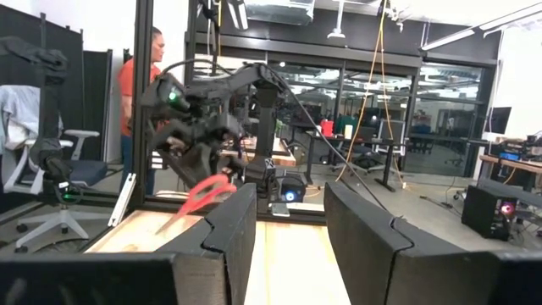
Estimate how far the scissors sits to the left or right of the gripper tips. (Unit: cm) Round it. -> Roughly 10 centimeters left.
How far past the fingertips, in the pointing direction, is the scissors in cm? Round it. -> That'd be 31 centimeters.
